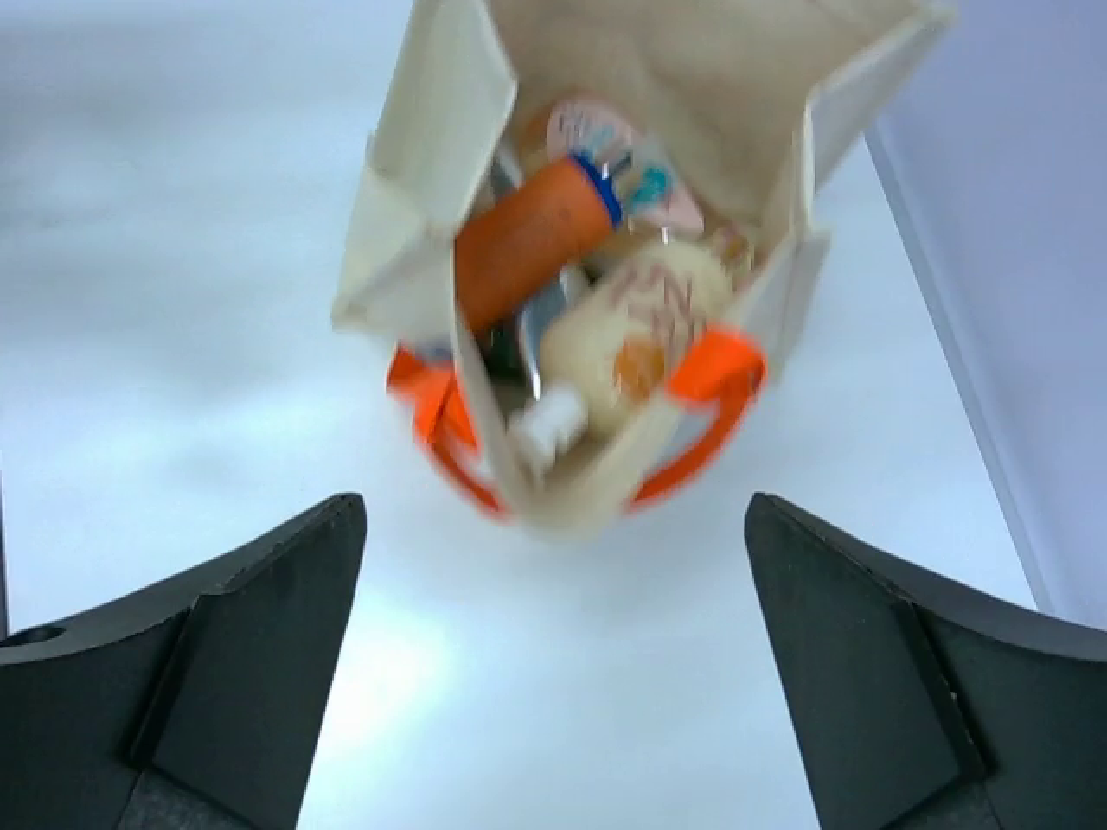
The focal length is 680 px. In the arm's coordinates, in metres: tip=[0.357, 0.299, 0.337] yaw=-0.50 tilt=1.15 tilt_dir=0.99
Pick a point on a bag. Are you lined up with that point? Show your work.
Bag: at (755, 90)
Going straight down, the gripper lands at: (476, 579)
Gap right in the image ≈ 0.152 m
Gap up in the image ≈ 0.279 m
Image right, in the arm's axes = (cos(yaw), sin(yaw)) = (cos(-0.50), sin(-0.50)) = (0.878, -0.479)
Image up, in the arm's axes = (-sin(yaw), cos(yaw)) = (0.479, 0.878)
Move = gap right × image right + gap up × image up = 0.152 × (0.878, -0.479) + 0.279 × (0.479, 0.878) = (0.267, 0.172) m
Target = tip + move = (0.357, 0.299) + (0.267, 0.172) = (0.624, 0.471) m
Length of the move = √(0.267² + 0.172²) = 0.318 m
Lined up (within 0.02 m)? 0.318 ≥ 0.02, so no
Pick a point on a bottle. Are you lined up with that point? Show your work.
Bottle: at (613, 350)
Going straight down, the gripper lands at: (476, 579)
Gap right in the image ≈ 0.064 m
Gap up in the image ≈ 0.115 m
Image right, in the arm's axes = (cos(yaw), sin(yaw)) = (cos(-0.50), sin(-0.50)) = (0.878, -0.479)
Image up, in the arm's axes = (-sin(yaw), cos(yaw)) = (0.479, 0.878)
Move = gap right × image right + gap up × image up = 0.064 × (0.878, -0.479) + 0.115 × (0.479, 0.878) = (0.111, 0.070) m
Target = tip + move = (0.357, 0.299) + (0.111, 0.070) = (0.468, 0.369) m
Length of the move = √(0.111² + 0.070²) = 0.131 m
Lined up (within 0.02 m)? 0.131 ≥ 0.02, so no
